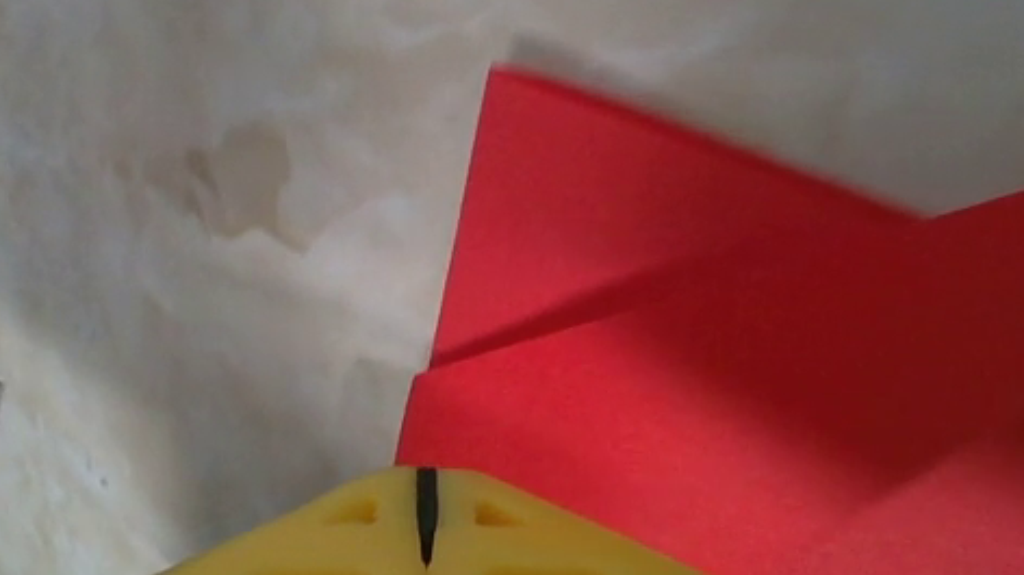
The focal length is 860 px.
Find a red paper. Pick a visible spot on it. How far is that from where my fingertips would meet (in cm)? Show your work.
Where the fingertips would meet: at (431, 516), depth ≈ 9.3 cm
Red paper: at (784, 380), depth ≈ 10.6 cm
Forward = object depth - fingertip depth = 10.6 - 9.3 = 1.3 cm
Right of the fingertips ≈ 4.4 cm
Down from the fingertips ≈ -1.2 cm
Total distance = √(forward² + right² + down²) = √(1.3² + 4.4² + (-1.2)²) = 4.7 cm
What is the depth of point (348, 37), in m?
0.16
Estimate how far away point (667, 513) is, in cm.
12.2
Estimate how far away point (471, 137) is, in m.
0.14
